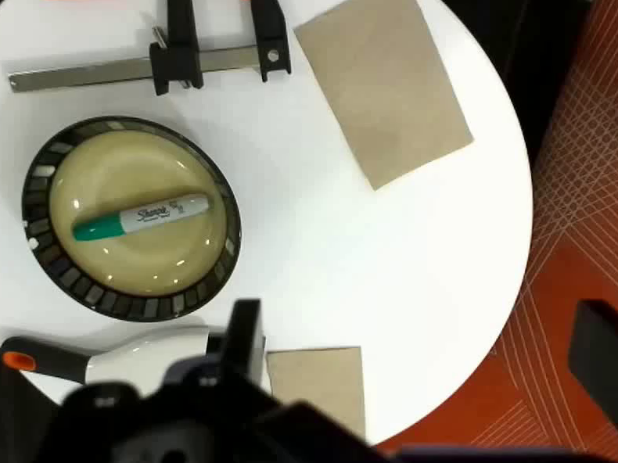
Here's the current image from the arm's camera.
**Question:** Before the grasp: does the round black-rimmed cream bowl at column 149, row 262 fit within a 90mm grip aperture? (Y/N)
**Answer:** N

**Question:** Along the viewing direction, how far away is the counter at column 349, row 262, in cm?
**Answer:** Around 61.0cm.

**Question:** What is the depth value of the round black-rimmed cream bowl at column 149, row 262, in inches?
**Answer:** 23.3in or so.

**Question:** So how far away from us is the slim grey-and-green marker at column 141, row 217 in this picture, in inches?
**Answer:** Maybe 21.8in.

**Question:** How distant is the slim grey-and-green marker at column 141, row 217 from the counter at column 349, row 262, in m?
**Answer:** roughly 0.217m

